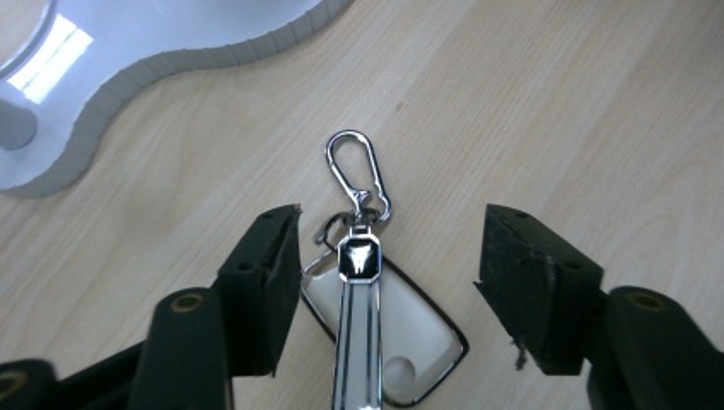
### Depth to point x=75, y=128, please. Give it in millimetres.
165mm

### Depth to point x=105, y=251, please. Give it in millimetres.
166mm

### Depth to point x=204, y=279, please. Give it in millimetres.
162mm

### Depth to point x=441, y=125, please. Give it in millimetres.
173mm

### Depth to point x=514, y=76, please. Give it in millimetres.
177mm

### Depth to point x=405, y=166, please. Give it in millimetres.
170mm

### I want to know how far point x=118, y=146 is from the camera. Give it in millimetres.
176mm

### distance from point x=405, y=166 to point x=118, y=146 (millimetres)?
137mm

